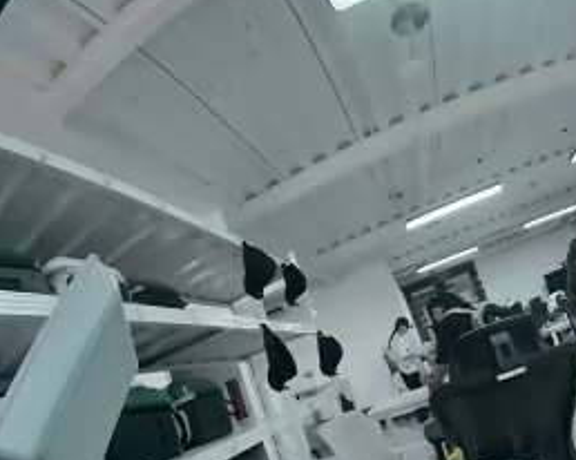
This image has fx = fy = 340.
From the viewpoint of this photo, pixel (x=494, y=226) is 5.06 metres away.
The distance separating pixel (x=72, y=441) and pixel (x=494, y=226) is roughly 5.96 metres.
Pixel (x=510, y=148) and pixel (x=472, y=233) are 1.84 metres apart.
